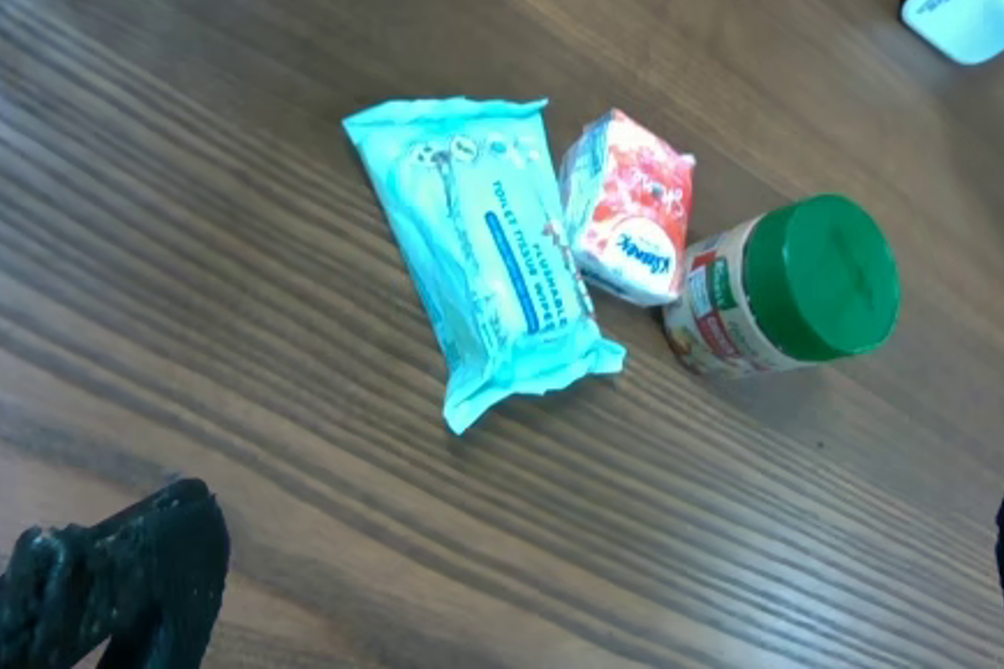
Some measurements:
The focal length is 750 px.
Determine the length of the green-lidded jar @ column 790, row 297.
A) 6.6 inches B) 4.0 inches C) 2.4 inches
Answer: B
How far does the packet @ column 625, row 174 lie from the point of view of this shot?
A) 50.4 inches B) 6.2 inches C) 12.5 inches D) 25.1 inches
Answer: C
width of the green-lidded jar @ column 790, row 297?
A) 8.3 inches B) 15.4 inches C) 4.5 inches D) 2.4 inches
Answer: D
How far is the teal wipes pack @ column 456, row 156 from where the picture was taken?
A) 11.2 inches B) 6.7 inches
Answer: A
